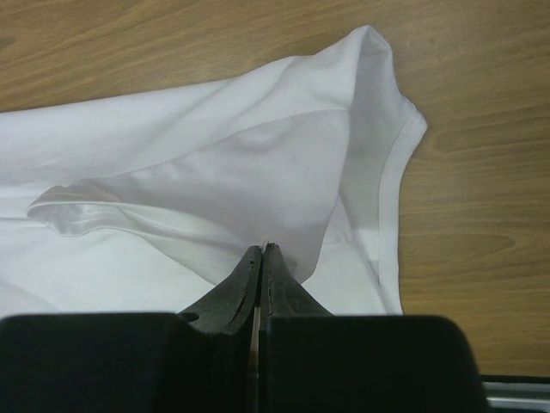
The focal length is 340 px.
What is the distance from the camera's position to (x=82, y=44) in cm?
26.0

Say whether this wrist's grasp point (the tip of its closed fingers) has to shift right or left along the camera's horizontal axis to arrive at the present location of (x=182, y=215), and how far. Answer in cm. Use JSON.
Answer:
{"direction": "left", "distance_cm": 7.3}

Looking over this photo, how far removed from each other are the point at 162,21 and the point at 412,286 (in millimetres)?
272

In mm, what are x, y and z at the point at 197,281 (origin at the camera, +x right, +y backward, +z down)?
(-71, -301, 64)

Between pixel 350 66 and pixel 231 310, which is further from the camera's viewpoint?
pixel 350 66

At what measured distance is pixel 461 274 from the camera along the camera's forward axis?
253 mm

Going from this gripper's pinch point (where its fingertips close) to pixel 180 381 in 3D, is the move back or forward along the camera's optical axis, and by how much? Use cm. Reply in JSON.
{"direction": "back", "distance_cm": 11.4}

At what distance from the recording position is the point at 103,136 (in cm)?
27.8

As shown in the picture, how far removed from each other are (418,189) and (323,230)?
7.4 centimetres

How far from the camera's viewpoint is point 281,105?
232mm

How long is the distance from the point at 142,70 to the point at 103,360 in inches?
10.61

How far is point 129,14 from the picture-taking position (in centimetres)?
24.6

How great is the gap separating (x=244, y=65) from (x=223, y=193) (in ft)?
0.31

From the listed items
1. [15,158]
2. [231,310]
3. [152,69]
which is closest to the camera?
[231,310]

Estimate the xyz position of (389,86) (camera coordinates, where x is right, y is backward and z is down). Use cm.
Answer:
(7.4, -22.0, -8.0)

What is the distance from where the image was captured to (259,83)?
9.23 inches

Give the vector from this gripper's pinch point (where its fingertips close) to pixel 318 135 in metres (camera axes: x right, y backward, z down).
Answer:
(0.034, -0.082, -0.069)

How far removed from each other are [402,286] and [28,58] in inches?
13.86

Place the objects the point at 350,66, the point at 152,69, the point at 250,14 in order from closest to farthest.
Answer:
the point at 350,66, the point at 250,14, the point at 152,69

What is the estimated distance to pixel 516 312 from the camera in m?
0.25

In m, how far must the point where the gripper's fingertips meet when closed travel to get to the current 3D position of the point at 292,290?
0.06

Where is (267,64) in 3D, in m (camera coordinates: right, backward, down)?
(-0.006, -0.232, -0.099)

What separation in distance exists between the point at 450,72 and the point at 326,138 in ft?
0.29

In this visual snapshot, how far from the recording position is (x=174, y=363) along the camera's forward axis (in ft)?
0.11

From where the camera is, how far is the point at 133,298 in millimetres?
321

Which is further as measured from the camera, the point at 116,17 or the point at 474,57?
the point at 116,17
